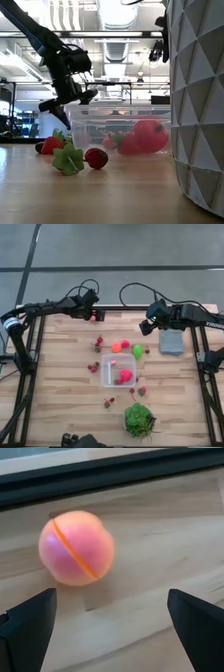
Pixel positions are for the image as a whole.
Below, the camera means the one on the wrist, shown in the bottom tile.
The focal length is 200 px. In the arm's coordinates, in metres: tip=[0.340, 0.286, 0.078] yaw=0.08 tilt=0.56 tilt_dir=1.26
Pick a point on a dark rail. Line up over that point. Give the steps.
Dark rail: pixel (81, 486)
Where the gripper would land: (89, 596)
Error right in the image ~ -0.011 m
Error up in the image ~ 0.087 m
Image right, in the arm's axes = (cos(yaw), sin(yaw)) = (cos(0.08), sin(0.08)) = (0.997, 0.080)
Image up, in the arm's axes = (-sin(yaw), cos(yaw)) = (-0.080, 0.997)
Move = error right * image right + error up * image up = -0.011 * (0.997, 0.080) + 0.087 * (-0.080, 0.997) = (-0.018, 0.086) m
New position = tip + move = (0.340, 0.286) + (-0.018, 0.086) = (0.322, 0.372) m
Length of the move = sqrt((-0.018)**2 + 0.086**2) = 0.088 m
Lined up before moving (within 0.02 m)? 0.088 >= 0.02, so no
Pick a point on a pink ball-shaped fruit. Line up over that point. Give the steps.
Pink ball-shaped fruit: pixel (76, 547)
Where the gripper would land: (89, 596)
Error right in the image ~ -0.018 m
Error up in the image ~ 0.031 m
Image right, in the arm's axes = (cos(yaw), sin(yaw)) = (cos(0.08), sin(0.08)) = (0.997, 0.080)
Image up, in the arm's axes = (-sin(yaw), cos(yaw)) = (-0.080, 0.997)
Move = error right * image right + error up * image up = -0.018 * (0.997, 0.080) + 0.031 * (-0.080, 0.997) = (-0.020, 0.029) m
New position = tip + move = (0.340, 0.286) + (-0.020, 0.029) = (0.320, 0.315) m
Length of the move = sqrt((-0.020)**2 + 0.029**2) = 0.035 m
Lined up before moving (within 0.02 m)? 0.035 >= 0.02, so no
